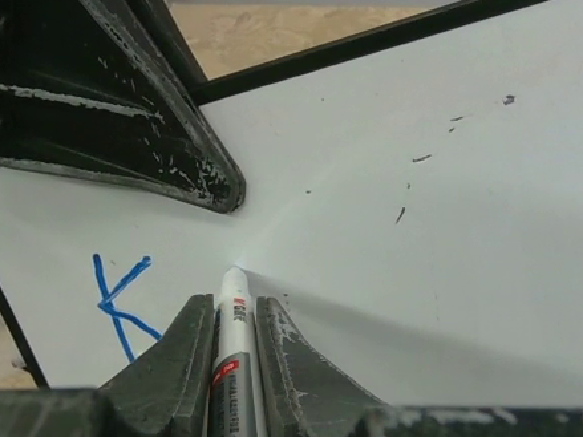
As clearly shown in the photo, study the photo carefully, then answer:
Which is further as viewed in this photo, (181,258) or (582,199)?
(181,258)

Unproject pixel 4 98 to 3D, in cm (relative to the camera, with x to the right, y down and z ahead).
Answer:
(-8.1, -3.4, 15.7)

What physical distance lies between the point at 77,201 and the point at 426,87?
0.380ft

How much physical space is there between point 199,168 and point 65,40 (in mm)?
51

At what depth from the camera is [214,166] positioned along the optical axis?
0.548 ft

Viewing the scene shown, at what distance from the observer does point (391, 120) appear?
157mm

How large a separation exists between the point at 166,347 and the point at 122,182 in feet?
0.261

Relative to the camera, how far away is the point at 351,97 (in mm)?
157

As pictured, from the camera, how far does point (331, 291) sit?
18.0 centimetres

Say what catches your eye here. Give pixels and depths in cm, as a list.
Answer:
- white marker pen (235, 351): 11.2 cm

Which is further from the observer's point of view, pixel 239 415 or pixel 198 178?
pixel 198 178

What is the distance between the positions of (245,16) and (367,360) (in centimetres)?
60.5

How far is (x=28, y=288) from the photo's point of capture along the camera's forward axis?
0.205 metres

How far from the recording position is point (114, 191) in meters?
0.183

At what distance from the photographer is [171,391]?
0.083m

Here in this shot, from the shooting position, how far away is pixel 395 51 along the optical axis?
15.1 cm

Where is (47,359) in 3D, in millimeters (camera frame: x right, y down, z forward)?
(-94, 54, 214)
